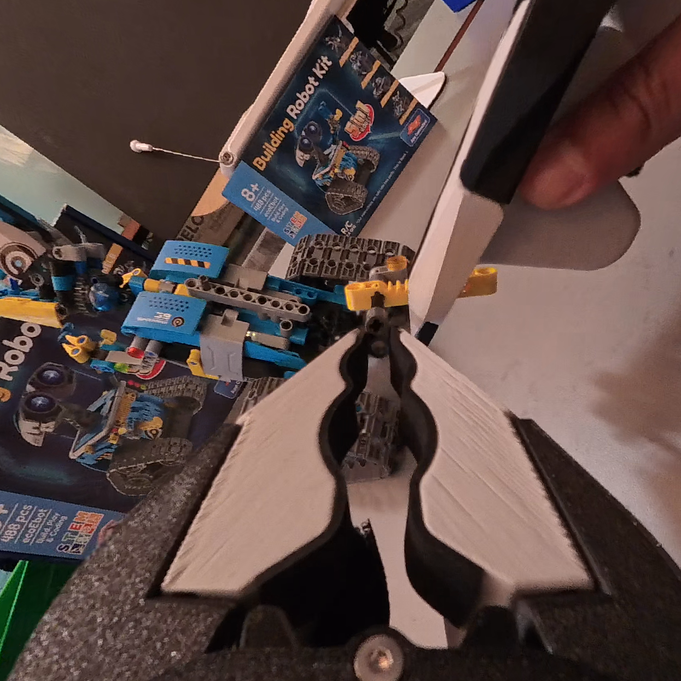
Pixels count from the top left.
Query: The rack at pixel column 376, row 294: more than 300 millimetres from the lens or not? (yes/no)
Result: no
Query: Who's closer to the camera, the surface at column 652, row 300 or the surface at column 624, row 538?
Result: Pretty sure it's the surface at column 624, row 538.
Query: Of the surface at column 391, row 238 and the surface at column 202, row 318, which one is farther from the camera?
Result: That would be the surface at column 391, row 238.
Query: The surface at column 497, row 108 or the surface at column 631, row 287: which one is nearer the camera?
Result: The surface at column 497, row 108 is closer.
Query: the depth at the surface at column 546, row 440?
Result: Depth: 85 millimetres.
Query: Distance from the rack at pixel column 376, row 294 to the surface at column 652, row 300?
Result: 121 millimetres or so.
